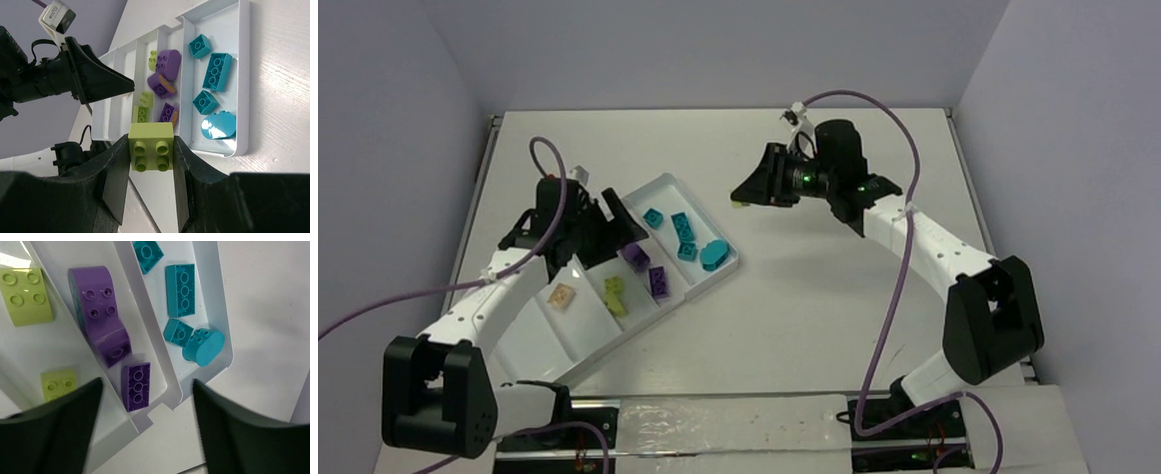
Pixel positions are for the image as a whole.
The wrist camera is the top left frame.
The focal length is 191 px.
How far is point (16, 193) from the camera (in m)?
0.04
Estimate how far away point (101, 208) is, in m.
0.07
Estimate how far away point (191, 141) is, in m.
0.37
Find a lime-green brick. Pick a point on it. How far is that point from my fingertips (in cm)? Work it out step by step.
Where the fingertips would meet: pixel (151, 139), depth ~ 14.9 cm
Lime-green brick: pixel (151, 146), depth ~ 13.9 cm
Forward = object depth - fingertip depth = 13.9 - 14.9 = -1.0 cm
Right of the fingertips ~ 0.0 cm
Down from the fingertips ~ 0.4 cm
Distance = sqrt(forward**2 + right**2 + down**2) = sqrt((-1.0)**2 + 0.0**2 + 0.4**2) = 1.1 cm
